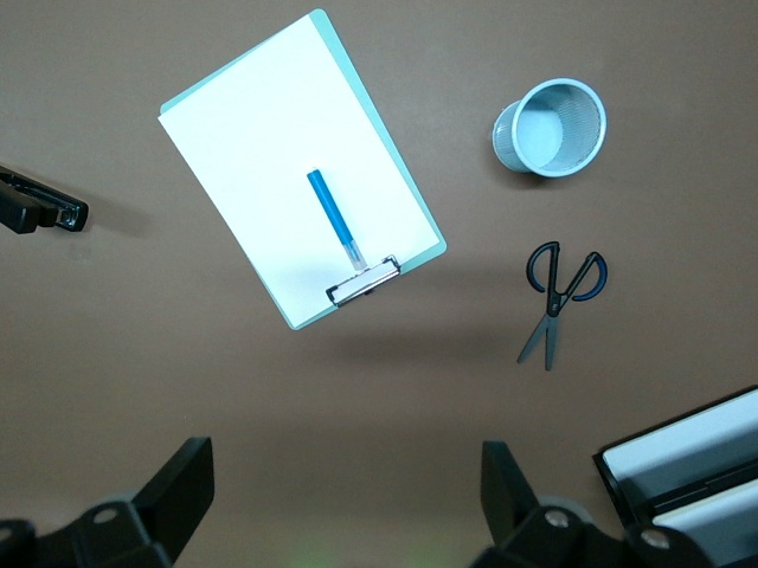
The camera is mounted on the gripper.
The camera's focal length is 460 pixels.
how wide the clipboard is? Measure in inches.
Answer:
8.8 inches.
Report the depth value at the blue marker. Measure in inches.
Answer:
21.2 inches.
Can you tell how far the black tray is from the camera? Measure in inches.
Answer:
22.9 inches.
